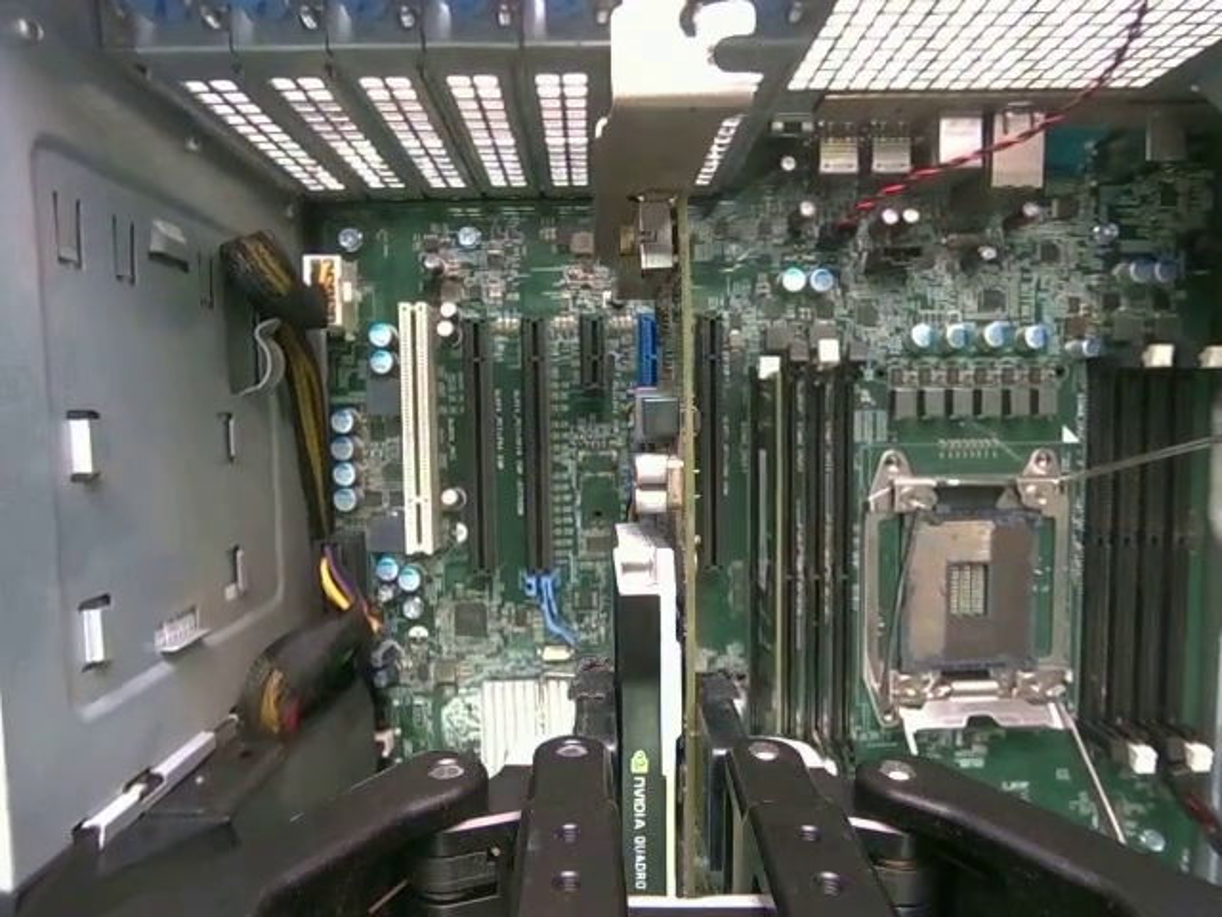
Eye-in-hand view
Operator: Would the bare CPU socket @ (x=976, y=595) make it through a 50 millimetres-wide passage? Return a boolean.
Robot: False
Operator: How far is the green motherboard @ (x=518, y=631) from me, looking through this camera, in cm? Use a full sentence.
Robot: Seen from the camera, the green motherboard @ (x=518, y=631) lies at a depth of 27.4 centimetres.
